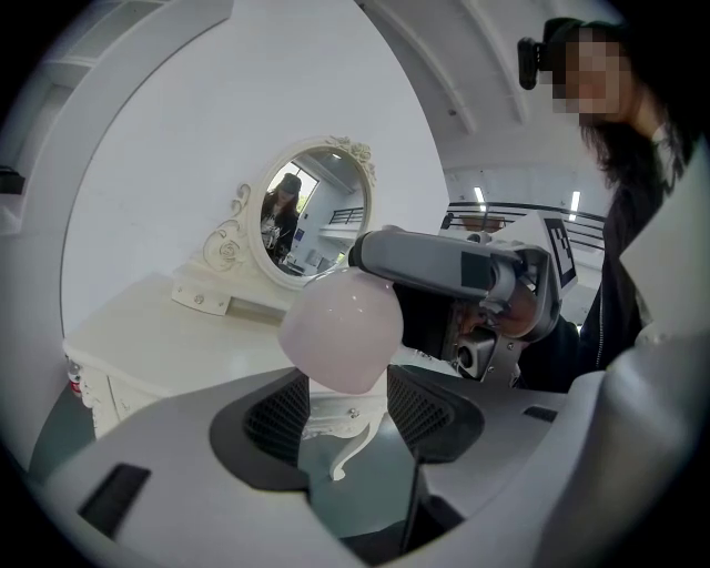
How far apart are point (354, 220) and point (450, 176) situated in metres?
5.958

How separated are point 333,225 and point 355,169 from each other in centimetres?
28.5

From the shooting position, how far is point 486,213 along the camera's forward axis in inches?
102.95

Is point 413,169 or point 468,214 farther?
point 468,214

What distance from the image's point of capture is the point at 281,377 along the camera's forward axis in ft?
0.244

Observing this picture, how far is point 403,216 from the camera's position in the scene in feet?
2.988

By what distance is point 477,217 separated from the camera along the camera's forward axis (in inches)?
111.95

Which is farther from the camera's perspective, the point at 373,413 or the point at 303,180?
the point at 303,180

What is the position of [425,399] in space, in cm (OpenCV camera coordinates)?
(3.2, 5.2, 6.2)

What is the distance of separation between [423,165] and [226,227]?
3.798ft

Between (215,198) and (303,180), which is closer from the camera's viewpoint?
(215,198)

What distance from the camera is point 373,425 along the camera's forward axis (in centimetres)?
58.0

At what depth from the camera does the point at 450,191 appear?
4.890 meters

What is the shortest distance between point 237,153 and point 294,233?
0.358 metres

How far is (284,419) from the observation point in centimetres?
6.5

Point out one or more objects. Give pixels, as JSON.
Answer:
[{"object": "small container", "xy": [338, 334]}]

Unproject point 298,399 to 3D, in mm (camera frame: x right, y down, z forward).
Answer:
(-30, 64, 78)

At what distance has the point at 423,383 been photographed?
0.067 metres
